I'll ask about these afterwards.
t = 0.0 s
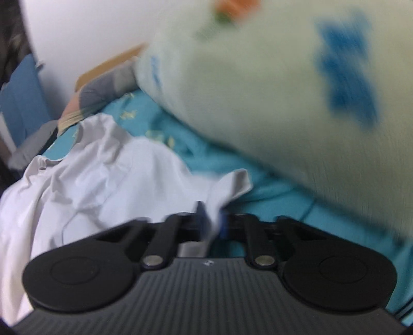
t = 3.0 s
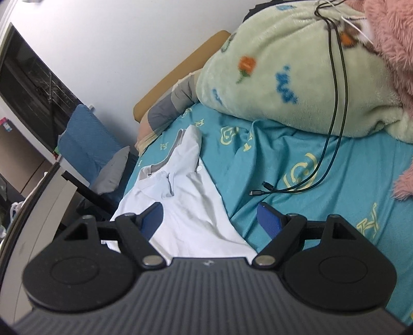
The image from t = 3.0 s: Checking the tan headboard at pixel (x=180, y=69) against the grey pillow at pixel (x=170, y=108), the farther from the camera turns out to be the tan headboard.
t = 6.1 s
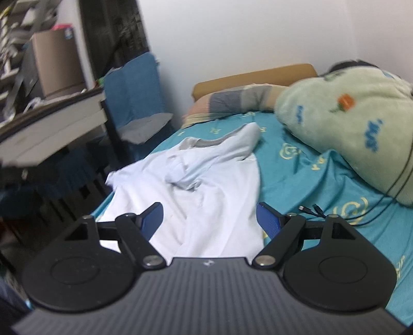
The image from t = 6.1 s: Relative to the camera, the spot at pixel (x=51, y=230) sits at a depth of 115.2 centimeters.
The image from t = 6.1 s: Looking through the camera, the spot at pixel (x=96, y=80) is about 186.3 centimeters away.
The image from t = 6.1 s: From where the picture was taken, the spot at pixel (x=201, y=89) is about 122.2 centimeters away.
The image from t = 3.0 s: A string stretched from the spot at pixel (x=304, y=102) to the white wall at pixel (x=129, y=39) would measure 123.9 centimeters.
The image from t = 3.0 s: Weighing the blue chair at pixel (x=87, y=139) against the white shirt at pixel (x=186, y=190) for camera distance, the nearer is the white shirt.
